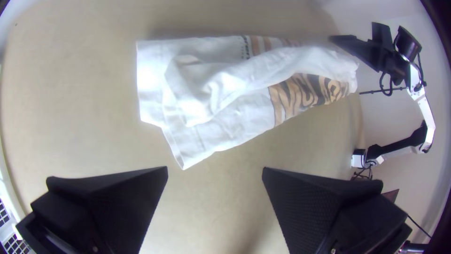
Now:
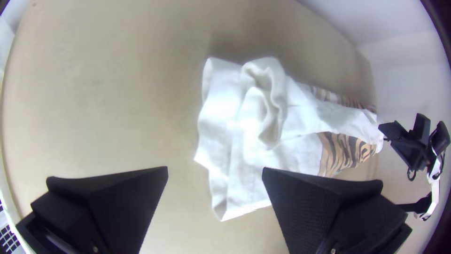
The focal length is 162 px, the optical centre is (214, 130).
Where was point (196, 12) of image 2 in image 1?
out of view
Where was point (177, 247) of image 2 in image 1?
hidden
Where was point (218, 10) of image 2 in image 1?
out of view
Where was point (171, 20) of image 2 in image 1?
[114, 7]
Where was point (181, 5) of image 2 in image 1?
out of view
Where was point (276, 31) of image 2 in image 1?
out of view
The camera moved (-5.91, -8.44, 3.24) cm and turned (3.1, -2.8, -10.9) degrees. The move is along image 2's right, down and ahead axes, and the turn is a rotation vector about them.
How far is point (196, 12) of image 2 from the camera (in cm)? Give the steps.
Same point in image 1: out of view, so can't triangulate
Estimated depth ≈ 15.0 cm
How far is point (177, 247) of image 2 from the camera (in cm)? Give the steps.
Same point in image 1: hidden, so can't triangulate
Estimated depth ≈ 14.4 cm
